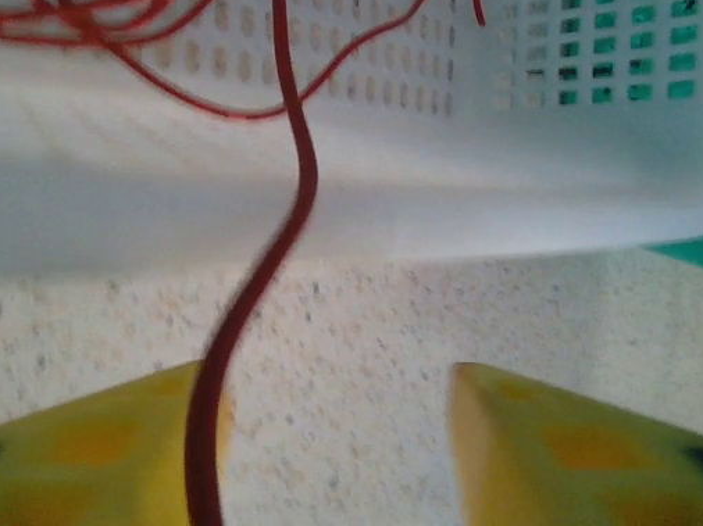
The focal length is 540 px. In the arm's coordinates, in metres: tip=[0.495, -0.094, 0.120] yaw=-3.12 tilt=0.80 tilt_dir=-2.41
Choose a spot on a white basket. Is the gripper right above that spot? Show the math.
White basket: at (550, 129)
Where the gripper would land: (143, 299)
Error right in the picture ≈ 0.151 m
Error up in the picture ≈ 0.064 m
Picture right, in the arm's axes = (cos(yaw), sin(yaw)) = (cos(-3.12), sin(-3.12)) = (-1.000, -0.022)
Picture up, in the arm's axes = (-sin(yaw), cos(yaw)) = (0.022, -1.000)
Move = error right × picture right + error up × picture up = 0.151 × (-1.000, -0.022) + 0.064 × (0.022, -1.000) = (-0.150, -0.067) m
Goal = tip + move = (0.495, -0.094) + (-0.150, -0.067) = (0.345, -0.161) m
Distance to move = √((-0.150)² + (-0.067)²) = 0.164 m
Lined up (within 0.02 m)? 0.164 ≥ 0.02, so no
